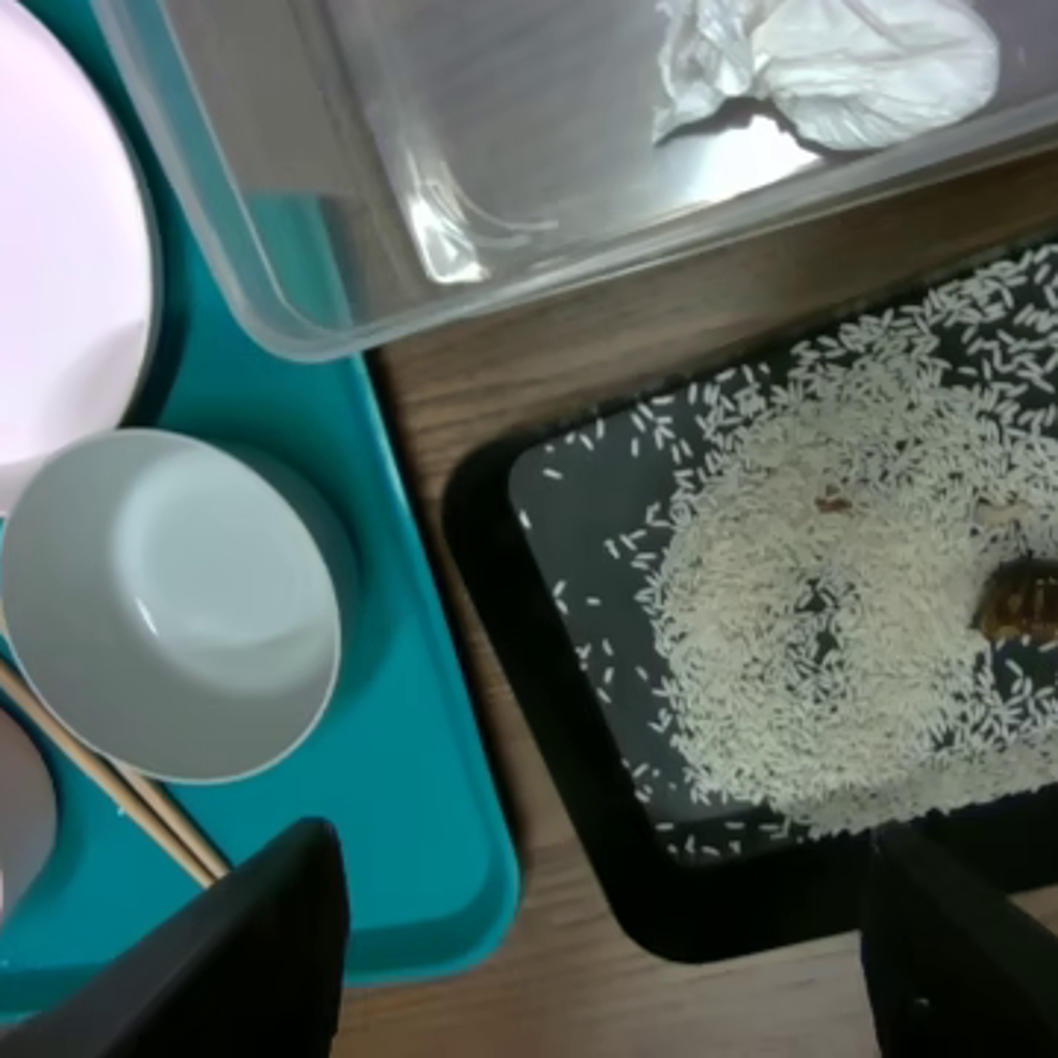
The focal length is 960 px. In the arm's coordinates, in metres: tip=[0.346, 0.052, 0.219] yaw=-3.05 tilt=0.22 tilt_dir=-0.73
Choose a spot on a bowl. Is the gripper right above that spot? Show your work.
Bowl: at (174, 577)
Where the gripper would land: (707, 451)
Offset right in the image ≈ -0.193 m
Offset up in the image ≈ -0.054 m
Image right, in the arm's axes = (cos(yaw), sin(yaw)) = (cos(-3.05), sin(-3.05)) = (-0.996, -0.091)
Image up, in the arm's axes = (-sin(yaw), cos(yaw)) = (0.091, -0.996)
Move = offset right * image right + offset up * image up = -0.193 * (-0.996, -0.091) + (-0.054) * (0.091, -0.996) = (0.187, 0.071) m
New position = tip + move = (0.346, 0.052) + (0.187, 0.071) = (0.533, 0.123) m
Distance to move = sqrt(0.187^2 + 0.071^2) = 0.200 m
Lined up (within 0.02 m)? 0.200 >= 0.02, so no
